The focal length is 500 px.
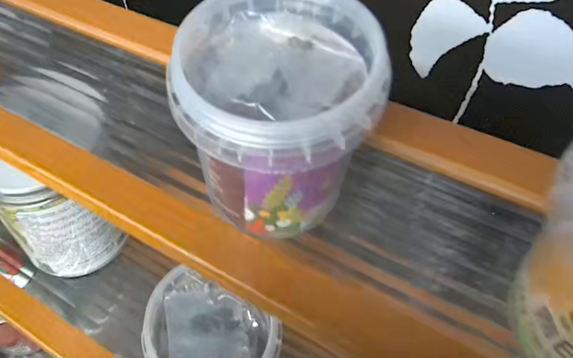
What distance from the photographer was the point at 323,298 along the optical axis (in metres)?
0.179

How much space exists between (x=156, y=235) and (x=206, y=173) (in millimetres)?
31

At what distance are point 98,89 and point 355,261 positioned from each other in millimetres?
144

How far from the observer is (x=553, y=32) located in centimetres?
46.5

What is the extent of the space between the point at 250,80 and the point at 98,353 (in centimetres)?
21.3

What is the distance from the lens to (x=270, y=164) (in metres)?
0.148

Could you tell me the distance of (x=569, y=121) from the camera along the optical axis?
0.520 meters

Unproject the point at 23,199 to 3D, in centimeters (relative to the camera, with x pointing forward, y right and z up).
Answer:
(24.7, -14.1, -1.1)

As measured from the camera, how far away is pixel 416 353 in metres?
0.172

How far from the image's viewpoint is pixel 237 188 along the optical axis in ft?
0.557

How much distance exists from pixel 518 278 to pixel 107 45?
0.681 ft

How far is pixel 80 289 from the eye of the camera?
321mm

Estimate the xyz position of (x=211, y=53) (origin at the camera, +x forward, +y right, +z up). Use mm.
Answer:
(163, -26, 39)

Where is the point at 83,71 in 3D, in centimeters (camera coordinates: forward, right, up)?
(24.3, -10.6, 5.2)

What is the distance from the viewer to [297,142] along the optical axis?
0.144 m

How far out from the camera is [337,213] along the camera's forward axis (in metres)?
0.204

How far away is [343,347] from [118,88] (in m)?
0.152

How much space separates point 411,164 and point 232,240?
8.1 cm
